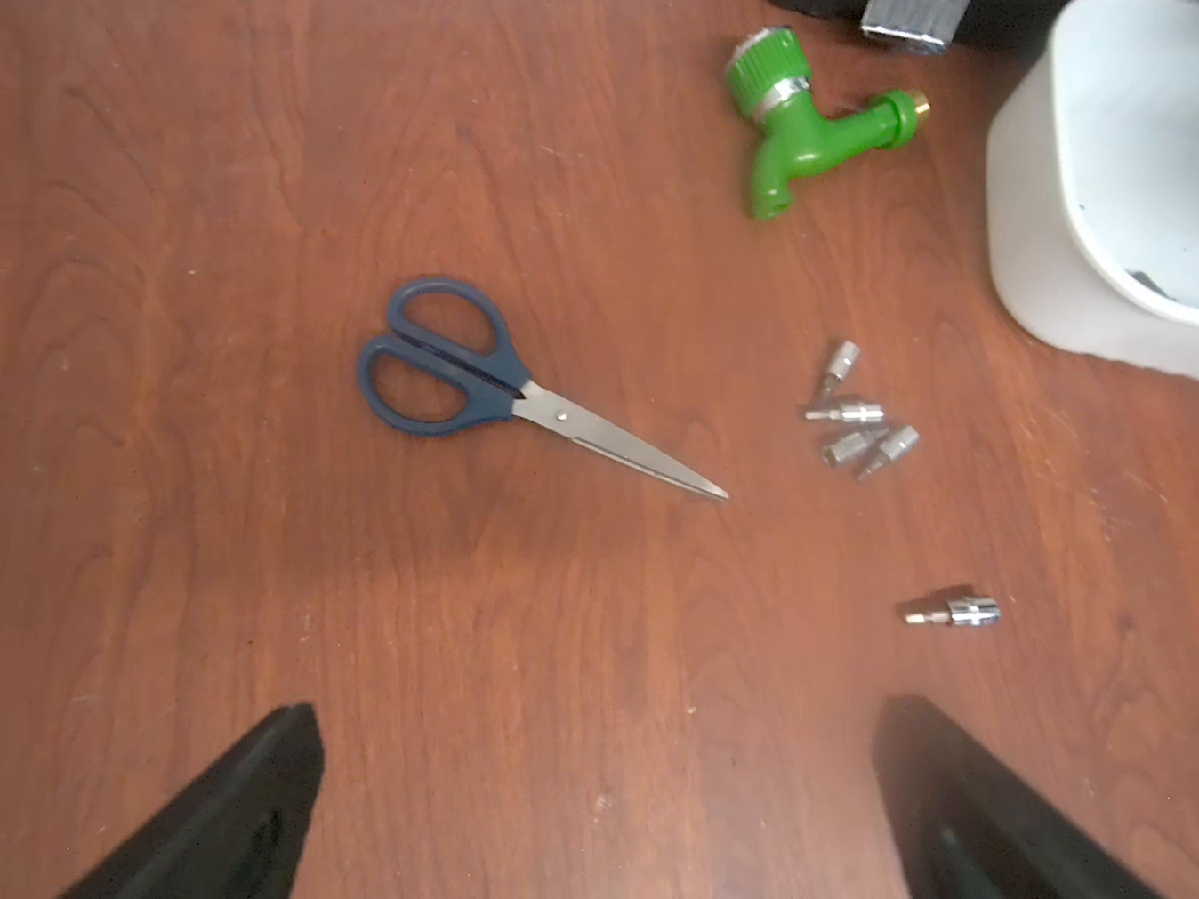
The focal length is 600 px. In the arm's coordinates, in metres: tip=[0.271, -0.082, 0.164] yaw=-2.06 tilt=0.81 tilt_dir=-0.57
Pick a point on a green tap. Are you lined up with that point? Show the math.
Green tap: at (809, 145)
Where the gripper would land if it went straight down: (573, 650)
Gap right in the picture ≈ 0.111 m
Gap up in the picture ≈ 0.214 m
Picture right, in the arm's axes = (cos(yaw), sin(yaw)) = (cos(-2.06), sin(-2.06)) = (-0.470, -0.883)
Picture up, in the arm's axes = (-sin(yaw), cos(yaw)) = (0.883, -0.470)
Move = gap right × picture right + gap up × picture up = 0.111 × (-0.470, -0.883) + 0.214 × (0.883, -0.470) = (0.137, -0.199) m
Target = tip + move = (0.271, -0.082) + (0.137, -0.199) = (0.408, -0.281) m
Length of the move = √(0.137² + (-0.199)²) = 0.242 m
Lined up (within 0.02 m)? 0.242 ≥ 0.02, so no
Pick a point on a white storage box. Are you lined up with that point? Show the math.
White storage box: at (1171, 85)
Where the gripper would land if it went straight down: (573, 650)
Gap right in the picture ≈ 0.320 m
Gap up in the picture ≈ 0.265 m
Picture right, in the arm's axes = (cos(yaw), sin(yaw)) = (cos(-2.06), sin(-2.06)) = (-0.470, -0.883)
Picture up, in the arm's axes = (-sin(yaw), cos(yaw)) = (0.883, -0.470)
Move = gap right × picture right + gap up × picture up = 0.320 × (-0.470, -0.883) + 0.265 × (0.883, -0.470) = (0.084, -0.407) m
Target = tip + move = (0.271, -0.082) + (0.084, -0.407) = (0.355, -0.489) m
Length of the move = √(0.084² + (-0.407)²) = 0.416 m
Lined up (within 0.02 m)? 0.416 ≥ 0.02, so no
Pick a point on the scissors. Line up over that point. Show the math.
Scissors: at (495, 381)
Where the gripper would land if it went straight down: (573, 650)
Gap right in the picture ≈ -0.036 m
Gap up in the picture ≈ 0.102 m
Picture right, in the arm's axes = (cos(yaw), sin(yaw)) = (cos(-2.06), sin(-2.06)) = (-0.470, -0.883)
Picture up, in the arm's axes = (-sin(yaw), cos(yaw)) = (0.883, -0.470)
Move = gap right × picture right + gap up × picture up = -0.036 × (-0.470, -0.883) + 0.102 × (0.883, -0.470) = (0.107, -0.016) m
Target = tip + move = (0.271, -0.082) + (0.107, -0.016) = (0.378, -0.098) m
Length of the move = √(0.107² + (-0.016)²) = 0.108 m
Already lined up (within 0.02 m)? 0.108 ≥ 0.02, so no
